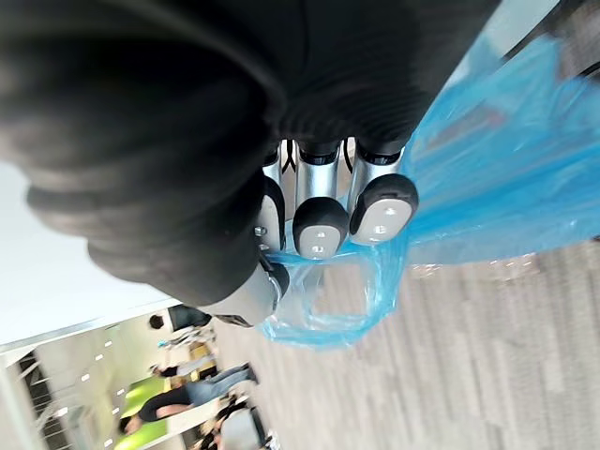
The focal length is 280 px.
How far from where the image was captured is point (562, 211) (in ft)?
0.69

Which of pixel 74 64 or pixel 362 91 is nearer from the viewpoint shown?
pixel 74 64

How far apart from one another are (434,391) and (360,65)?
120.4 centimetres

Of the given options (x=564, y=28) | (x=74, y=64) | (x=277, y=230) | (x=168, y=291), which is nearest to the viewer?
(x=74, y=64)

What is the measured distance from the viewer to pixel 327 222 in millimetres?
109

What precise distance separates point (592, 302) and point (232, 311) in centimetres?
76.8

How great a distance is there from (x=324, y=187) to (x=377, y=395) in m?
1.48

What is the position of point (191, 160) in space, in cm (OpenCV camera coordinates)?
(-1.8, -1.4, 5.1)

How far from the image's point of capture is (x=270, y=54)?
0.154ft

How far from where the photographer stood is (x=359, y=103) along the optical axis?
6.6 centimetres

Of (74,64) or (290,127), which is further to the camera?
(290,127)

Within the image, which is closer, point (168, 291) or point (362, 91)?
point (362, 91)

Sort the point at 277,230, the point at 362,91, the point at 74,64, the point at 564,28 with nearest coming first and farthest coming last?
the point at 74,64
the point at 362,91
the point at 277,230
the point at 564,28

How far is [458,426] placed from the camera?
3.052 feet

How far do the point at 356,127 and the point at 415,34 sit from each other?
2.7cm

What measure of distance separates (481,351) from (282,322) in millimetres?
888

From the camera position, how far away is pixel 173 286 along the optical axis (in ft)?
0.26

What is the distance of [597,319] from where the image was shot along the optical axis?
547 mm

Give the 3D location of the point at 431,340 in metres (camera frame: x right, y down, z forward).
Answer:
(0.465, 0.348, 0.946)

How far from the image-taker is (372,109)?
6.9cm

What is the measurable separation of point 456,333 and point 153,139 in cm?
101.4

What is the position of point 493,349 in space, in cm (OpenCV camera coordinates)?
(54.5, 30.5, 76.6)

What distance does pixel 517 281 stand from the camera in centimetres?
67.3
